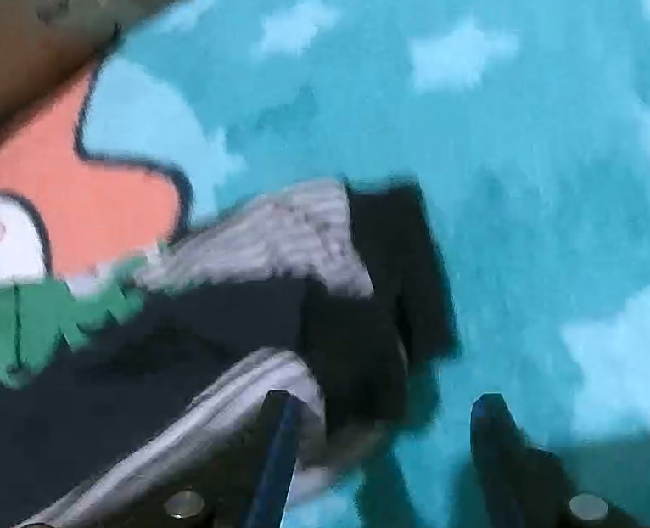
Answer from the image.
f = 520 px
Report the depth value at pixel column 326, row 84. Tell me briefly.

Roughly 25.8 cm.

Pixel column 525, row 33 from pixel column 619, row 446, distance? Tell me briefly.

It's about 19.8 cm.

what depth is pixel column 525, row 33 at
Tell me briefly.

Approximately 23.0 cm.

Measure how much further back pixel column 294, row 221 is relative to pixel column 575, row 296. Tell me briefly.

2.7 cm behind.

